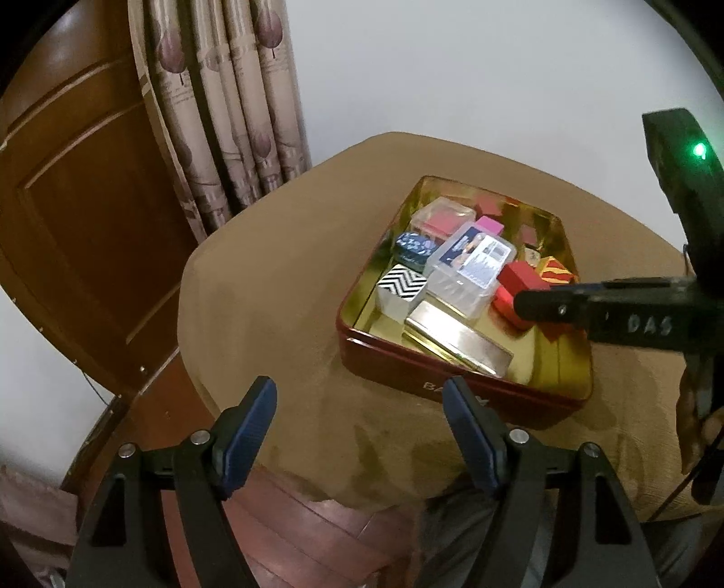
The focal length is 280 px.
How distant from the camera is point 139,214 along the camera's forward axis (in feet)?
1.893

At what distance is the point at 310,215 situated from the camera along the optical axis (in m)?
0.343

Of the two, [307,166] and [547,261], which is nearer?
[547,261]

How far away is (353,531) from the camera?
52.3 cm

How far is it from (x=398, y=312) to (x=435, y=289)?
1.57 inches

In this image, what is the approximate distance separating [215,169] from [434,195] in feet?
1.979

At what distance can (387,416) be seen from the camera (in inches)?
7.44

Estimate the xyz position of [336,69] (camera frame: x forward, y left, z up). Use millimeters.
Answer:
(547, 62, 640)

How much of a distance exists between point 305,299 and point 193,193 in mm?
602

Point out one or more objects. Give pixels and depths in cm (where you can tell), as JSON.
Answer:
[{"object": "wooden door", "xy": [81, 217]}, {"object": "curtain", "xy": [226, 113], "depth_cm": 52.8}, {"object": "tray", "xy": [400, 375], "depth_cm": 17.2}, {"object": "tan cloth", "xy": [271, 281], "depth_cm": 26.8}, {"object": "silver tin", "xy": [457, 337], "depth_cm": 19.2}, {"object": "floor", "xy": [294, 519], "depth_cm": 54.2}]

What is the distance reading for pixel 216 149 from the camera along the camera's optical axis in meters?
0.584

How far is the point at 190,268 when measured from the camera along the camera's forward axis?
304 mm

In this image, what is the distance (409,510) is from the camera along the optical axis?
0.547 m

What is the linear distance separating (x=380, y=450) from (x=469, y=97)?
67.3 cm

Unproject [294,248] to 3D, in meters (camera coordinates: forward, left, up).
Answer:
(0.299, 0.072, 0.065)

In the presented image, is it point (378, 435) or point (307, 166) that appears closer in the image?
point (378, 435)

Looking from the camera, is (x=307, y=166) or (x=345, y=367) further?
(x=307, y=166)

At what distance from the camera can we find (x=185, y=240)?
0.770 meters
